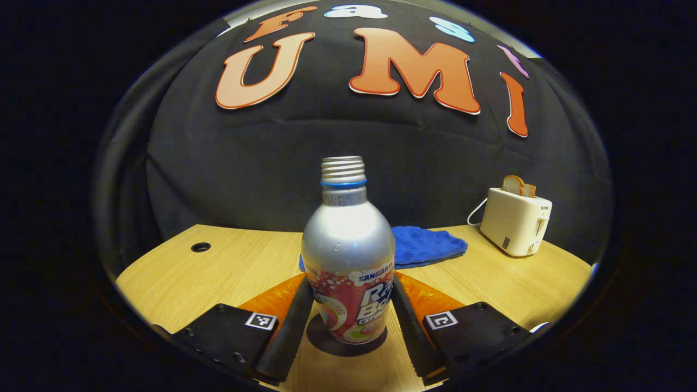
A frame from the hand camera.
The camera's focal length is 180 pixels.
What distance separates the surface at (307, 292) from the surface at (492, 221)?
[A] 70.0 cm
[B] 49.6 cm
B
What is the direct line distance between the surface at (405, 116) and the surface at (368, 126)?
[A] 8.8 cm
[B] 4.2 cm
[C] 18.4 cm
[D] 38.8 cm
A
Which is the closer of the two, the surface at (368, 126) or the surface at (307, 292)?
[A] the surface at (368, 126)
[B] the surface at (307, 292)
B
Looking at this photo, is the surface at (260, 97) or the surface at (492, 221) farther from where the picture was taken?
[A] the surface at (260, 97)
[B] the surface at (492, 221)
B
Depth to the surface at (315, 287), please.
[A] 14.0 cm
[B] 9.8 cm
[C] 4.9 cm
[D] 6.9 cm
B
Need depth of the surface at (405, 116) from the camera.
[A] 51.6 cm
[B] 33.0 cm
B
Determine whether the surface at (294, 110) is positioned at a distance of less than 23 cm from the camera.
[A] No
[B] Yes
A
